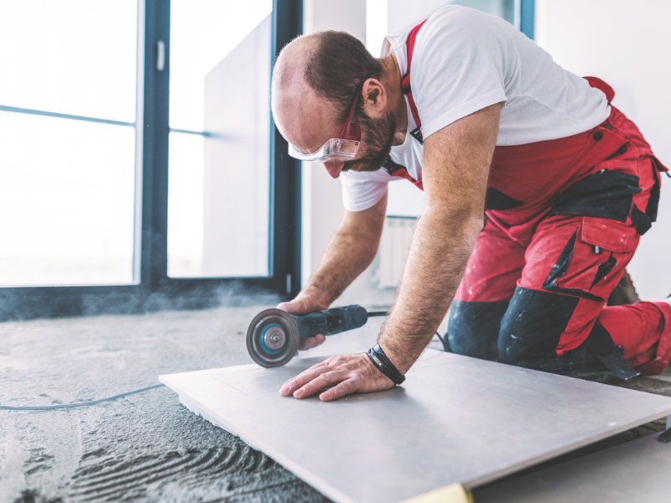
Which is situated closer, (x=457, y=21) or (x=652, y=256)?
(x=457, y=21)

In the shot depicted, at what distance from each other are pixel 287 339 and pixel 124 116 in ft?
9.36

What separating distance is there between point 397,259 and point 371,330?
1.15 m

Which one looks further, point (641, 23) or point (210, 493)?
point (641, 23)

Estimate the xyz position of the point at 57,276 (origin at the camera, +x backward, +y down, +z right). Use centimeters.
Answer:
(-312, 18, -198)

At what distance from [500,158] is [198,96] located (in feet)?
10.3

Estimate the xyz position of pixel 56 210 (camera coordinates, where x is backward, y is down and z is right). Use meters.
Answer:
(-3.17, -0.29, -2.02)

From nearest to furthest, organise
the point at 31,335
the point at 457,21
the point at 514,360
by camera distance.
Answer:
the point at 457,21 < the point at 514,360 < the point at 31,335

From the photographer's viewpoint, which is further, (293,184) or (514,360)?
(293,184)

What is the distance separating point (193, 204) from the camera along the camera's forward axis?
12.9 feet

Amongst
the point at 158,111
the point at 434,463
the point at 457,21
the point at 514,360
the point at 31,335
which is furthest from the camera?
the point at 158,111

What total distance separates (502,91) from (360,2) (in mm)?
2905

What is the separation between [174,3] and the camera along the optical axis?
124 inches

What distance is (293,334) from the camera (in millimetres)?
1173

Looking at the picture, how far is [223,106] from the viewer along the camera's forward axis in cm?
443

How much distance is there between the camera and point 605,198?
4.46 feet

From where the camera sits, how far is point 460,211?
0.95 meters

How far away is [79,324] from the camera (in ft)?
8.20

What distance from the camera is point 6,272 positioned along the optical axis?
9.48 ft

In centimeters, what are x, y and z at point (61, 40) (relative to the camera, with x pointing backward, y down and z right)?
(-314, -151, -196)

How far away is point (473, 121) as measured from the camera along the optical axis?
96 cm

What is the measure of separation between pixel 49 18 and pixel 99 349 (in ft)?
8.27

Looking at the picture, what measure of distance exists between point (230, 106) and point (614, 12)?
3298mm
